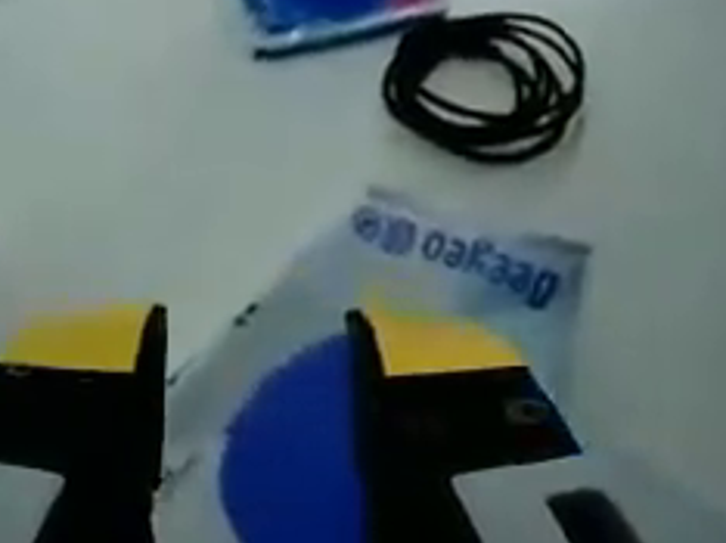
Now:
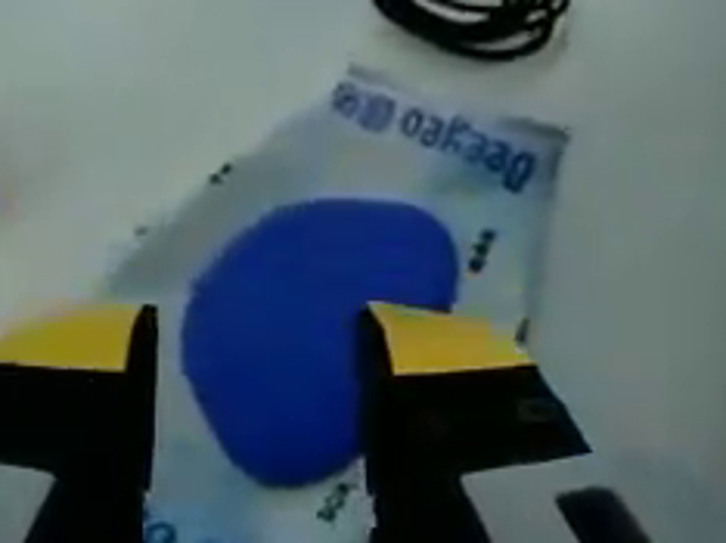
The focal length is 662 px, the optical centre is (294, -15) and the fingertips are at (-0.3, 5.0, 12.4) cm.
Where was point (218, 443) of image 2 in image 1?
out of view
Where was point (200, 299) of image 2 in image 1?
[234, 443]
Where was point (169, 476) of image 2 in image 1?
out of view
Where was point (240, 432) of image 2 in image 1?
out of view
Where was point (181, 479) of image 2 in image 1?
out of view
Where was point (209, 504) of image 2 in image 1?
out of view
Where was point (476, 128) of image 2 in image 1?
[499, 249]
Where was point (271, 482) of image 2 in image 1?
out of view
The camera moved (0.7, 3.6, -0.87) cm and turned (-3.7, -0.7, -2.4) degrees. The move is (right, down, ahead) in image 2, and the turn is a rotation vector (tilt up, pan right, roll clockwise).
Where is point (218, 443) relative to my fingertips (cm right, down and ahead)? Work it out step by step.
Match in image 1: out of view, so can't triangulate
Depth by eye ≈ 16.0 cm
Right of the camera ≈ -2.2 cm
Down from the camera ≈ 13.4 cm
Offset = (right, down, depth) − fingertips = (-2.2, 13.4, 16.0) − (-0.3, 5.0, 12.4) = (-1.9, 8.4, 3.6) cm
Between the fingers? no
